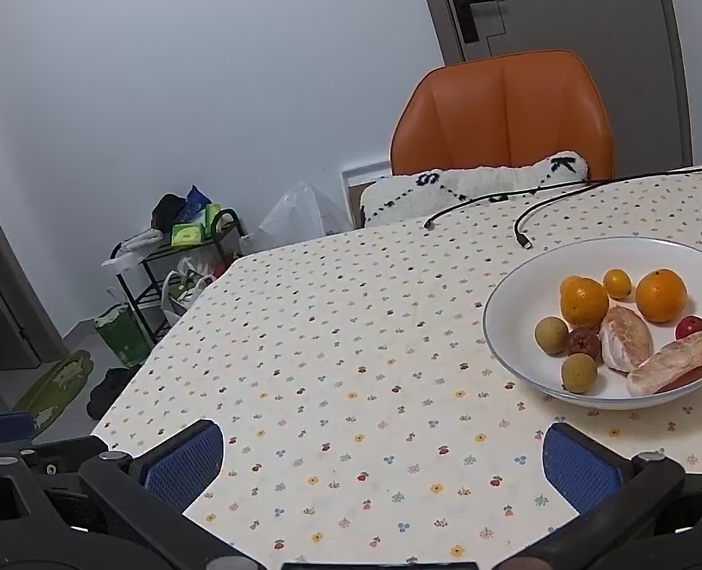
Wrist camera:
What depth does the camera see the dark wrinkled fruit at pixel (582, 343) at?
About 0.3 m from the camera.

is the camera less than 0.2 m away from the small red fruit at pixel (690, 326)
Nope

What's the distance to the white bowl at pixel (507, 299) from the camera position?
Around 0.4 m.

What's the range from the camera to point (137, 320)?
Approximately 2.2 m.

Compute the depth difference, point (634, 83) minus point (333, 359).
Point (634, 83) is 1.0 m farther back.

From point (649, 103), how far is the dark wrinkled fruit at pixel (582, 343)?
~1.7 m

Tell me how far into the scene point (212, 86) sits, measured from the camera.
Depth: 1.9 m.

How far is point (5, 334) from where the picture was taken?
2.6 m.

